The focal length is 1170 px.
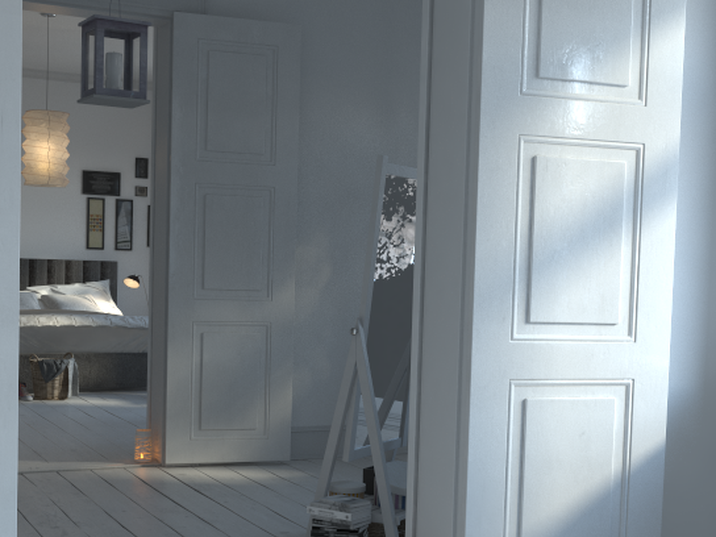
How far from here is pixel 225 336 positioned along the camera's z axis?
20.3ft

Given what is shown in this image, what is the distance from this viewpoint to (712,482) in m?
3.88

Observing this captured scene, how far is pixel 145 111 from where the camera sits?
11818 mm

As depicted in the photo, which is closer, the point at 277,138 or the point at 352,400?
the point at 352,400

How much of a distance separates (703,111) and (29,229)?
28.3ft

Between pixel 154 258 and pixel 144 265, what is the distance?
5579mm

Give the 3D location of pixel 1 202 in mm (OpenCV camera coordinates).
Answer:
(-833, -153, 2801)

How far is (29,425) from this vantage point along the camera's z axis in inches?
295

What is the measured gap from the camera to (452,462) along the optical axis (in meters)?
3.47

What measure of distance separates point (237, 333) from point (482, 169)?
3054 millimetres

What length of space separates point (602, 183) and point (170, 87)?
10.6 feet

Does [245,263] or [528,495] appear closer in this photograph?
[528,495]

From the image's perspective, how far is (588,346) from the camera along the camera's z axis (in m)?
3.49

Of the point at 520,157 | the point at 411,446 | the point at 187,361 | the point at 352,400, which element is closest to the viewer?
the point at 520,157

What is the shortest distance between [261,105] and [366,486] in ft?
7.92

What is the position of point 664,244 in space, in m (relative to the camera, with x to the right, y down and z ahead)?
(0.94, -0.08, 3.56)

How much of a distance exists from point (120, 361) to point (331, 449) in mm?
5494

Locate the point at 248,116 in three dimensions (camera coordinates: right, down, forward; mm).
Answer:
(-571, -790, 6205)

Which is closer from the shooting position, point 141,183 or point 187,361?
point 187,361

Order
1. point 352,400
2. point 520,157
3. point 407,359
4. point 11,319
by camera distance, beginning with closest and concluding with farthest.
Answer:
1. point 11,319
2. point 520,157
3. point 352,400
4. point 407,359

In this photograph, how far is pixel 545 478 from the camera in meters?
3.45

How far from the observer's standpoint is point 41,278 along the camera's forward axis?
1123 cm

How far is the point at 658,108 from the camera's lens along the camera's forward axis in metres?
3.55
